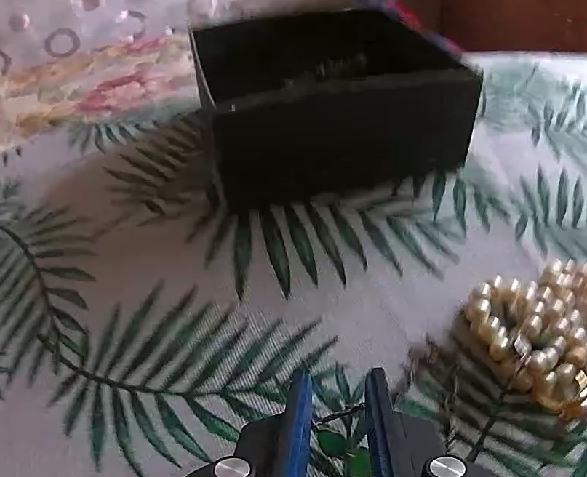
closer one (the spot at <337, 0>, the spot at <543, 366>)	the spot at <543, 366>
estimated 3D distance, the spot at <230, 441> to the spot at <574, 307>	0.138 m
measured depth of the spot at <412, 186>	0.218 m
the spot at <230, 441> vs the spot at <3, 19> closest	the spot at <230, 441>
closer: the spot at <574, 307> or the spot at <287, 217>	the spot at <574, 307>
spatial distance the spot at <337, 0> to the spot at <287, 217>	2.166 m
